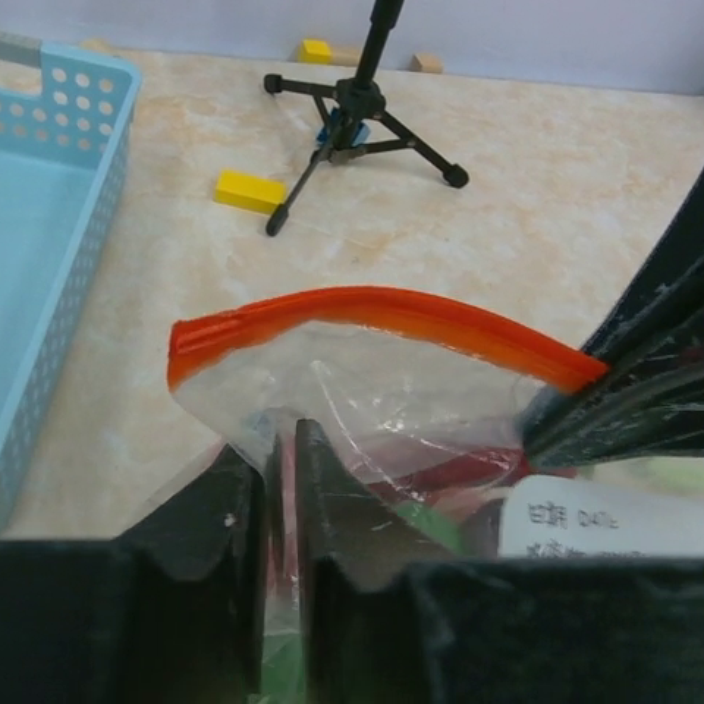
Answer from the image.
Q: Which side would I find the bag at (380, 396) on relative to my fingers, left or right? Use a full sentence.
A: Relative to the end effector, the bag at (380, 396) falls on the right.
